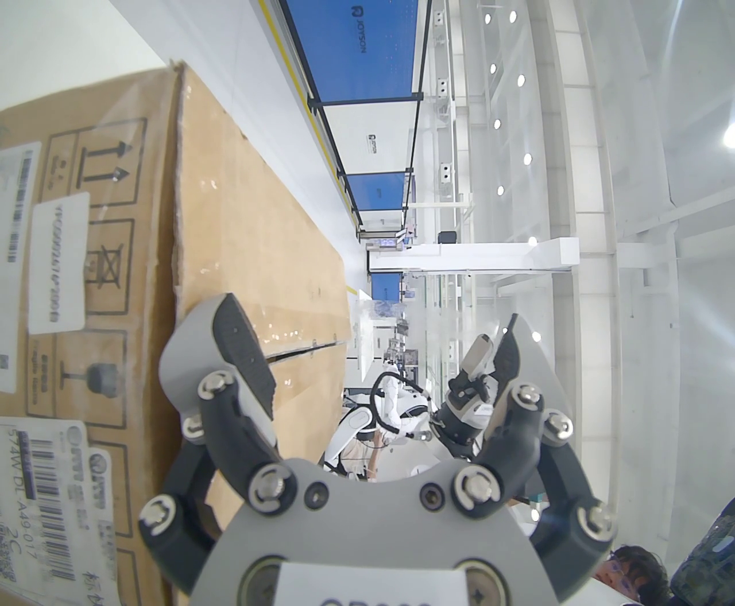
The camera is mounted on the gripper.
How far away does the point at (96, 250) sit from the point where this was shot?
Answer:
Approximately 8.9 centimeters.
Could you estimate how far the point at (95, 467) is from the camera?
Answer:
Approximately 8.6 centimeters.
How far away does the point at (282, 287) sit from the point where this was shot?
Answer:
Approximately 18.0 centimeters.
As seen in the photo, which lies farther from the camera: the point at (566, 37) or the point at (230, 583)?
Answer:
The point at (566, 37).
In this picture, how far from the camera is the point at (496, 170)?
Answer:
Approximately 569.9 centimeters.
How far is the point at (230, 583) located from the point at (607, 104)?
Answer:
Approximately 583.4 centimeters.
What's the distance to the point at (607, 104) from the camera position?
Answer:
Approximately 369.2 centimeters.
